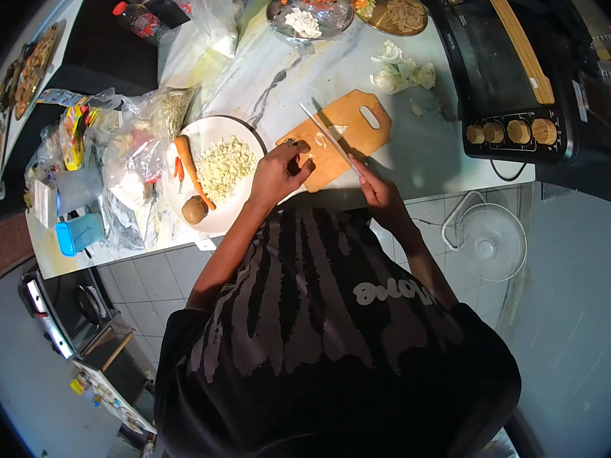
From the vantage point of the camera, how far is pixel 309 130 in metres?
0.446

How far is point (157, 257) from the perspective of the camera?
164.8 cm

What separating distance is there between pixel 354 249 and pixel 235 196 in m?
0.310

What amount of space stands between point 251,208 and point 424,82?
46.8 centimetres

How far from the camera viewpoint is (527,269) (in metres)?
1.327

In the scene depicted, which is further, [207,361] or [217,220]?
[217,220]

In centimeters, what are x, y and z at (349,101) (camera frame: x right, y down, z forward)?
(8.6, -26.3, 42.5)

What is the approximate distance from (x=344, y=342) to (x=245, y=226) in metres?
0.303

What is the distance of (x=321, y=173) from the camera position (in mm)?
476

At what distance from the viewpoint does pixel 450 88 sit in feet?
1.350

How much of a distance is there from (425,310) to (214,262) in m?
0.359

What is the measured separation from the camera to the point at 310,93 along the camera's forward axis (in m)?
0.438

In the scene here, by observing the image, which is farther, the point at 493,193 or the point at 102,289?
the point at 102,289

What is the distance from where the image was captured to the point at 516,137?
248mm

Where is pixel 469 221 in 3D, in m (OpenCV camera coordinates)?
(1.059, -0.056, 1.255)

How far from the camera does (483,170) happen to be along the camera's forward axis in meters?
0.475

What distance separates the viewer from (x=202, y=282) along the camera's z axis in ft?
1.297

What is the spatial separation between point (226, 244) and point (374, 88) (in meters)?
0.446

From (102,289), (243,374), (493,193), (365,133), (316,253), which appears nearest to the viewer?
(243,374)

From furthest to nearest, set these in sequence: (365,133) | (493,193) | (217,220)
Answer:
(493,193), (217,220), (365,133)

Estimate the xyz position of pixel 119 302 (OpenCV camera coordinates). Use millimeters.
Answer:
(-1891, 714, 1718)

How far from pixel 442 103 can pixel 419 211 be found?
1.127 meters
